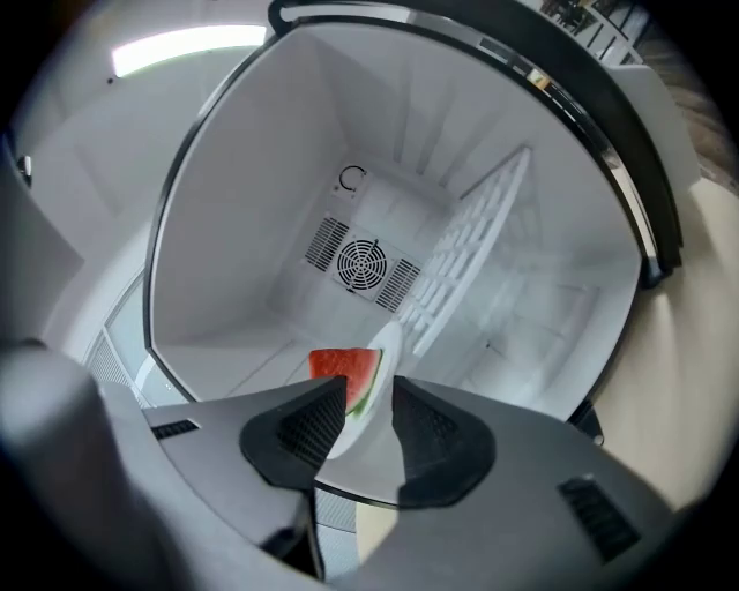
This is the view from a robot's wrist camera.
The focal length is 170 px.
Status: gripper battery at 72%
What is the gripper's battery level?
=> 72%
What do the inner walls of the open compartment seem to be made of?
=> They seem to be made of smooth, pale plastic.
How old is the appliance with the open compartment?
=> Can't tell from the photo
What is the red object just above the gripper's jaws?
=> A slice of watermelon
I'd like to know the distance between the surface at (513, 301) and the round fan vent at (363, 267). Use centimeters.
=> 26.3 cm
